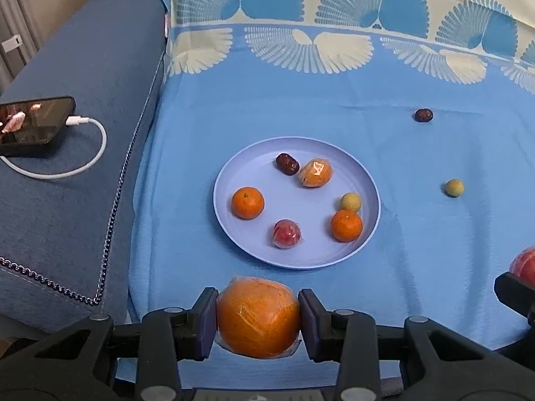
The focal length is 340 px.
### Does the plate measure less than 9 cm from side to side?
no

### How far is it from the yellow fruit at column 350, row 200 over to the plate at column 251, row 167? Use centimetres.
about 13.5 cm

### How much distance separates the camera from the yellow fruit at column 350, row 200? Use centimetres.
about 39.3 cm

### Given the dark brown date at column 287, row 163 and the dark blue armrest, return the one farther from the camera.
the dark brown date

